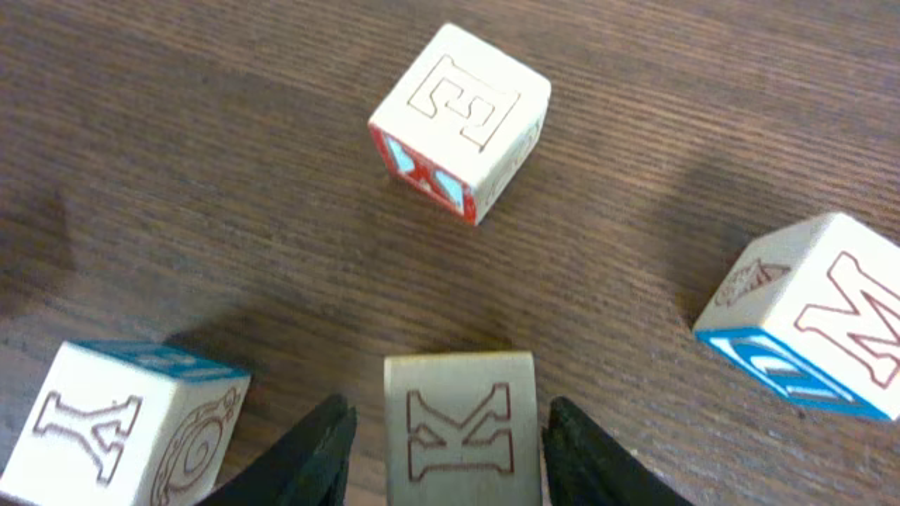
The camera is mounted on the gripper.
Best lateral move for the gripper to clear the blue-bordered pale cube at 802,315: left.
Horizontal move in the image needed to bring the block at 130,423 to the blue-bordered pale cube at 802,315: right.
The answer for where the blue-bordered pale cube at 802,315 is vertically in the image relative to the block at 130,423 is up.
